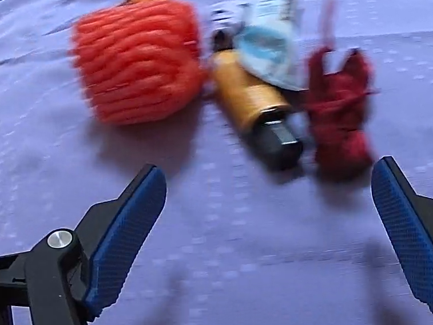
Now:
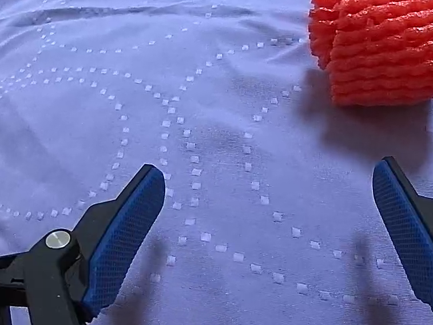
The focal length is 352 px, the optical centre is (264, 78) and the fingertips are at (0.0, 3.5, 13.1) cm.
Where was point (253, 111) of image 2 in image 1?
[56, 137]
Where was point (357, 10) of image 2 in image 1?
[90, 43]
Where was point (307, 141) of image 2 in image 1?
[86, 159]
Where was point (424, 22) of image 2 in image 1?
[136, 44]
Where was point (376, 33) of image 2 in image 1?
[103, 61]
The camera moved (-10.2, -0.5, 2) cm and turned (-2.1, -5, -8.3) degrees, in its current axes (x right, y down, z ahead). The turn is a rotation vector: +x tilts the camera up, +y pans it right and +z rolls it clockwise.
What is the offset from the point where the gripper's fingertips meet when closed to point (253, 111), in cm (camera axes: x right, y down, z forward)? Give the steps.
In image 1: (56, 137)
Lens distortion: too large to triangulate
Estimated depth: about 16.6 cm
Right of the camera = (x - centre x) * depth / focal length = (253 - 264) * 16.6 / 352 = -0.5 cm
Down from the camera = (y - centre y) * depth / focal length = (111 - 78) * 16.6 / 352 = 1.6 cm
From the fingertips = (right, down, depth) - fingertips = (-0.5, 1.6, 16.6) - (0.0, 3.5, 13.1) = (-0.5, -1.9, 3.5) cm
If I closed now, would that point be between the fingertips? no
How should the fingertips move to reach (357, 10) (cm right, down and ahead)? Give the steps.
In image 1: (90, 43)
Lens distortion: too large to triangulate
Estimated depth: about 13.6 cm
Right of the camera: about 3.7 cm
Down from the camera: about -2.8 cm
From the fingertips = (right, down, depth) - fingertips = (3.7, -2.8, 13.6) - (0.0, 3.5, 13.1) = (3.7, -6.3, 0.5) cm
If I closed now, would that point be between the fingertips? no
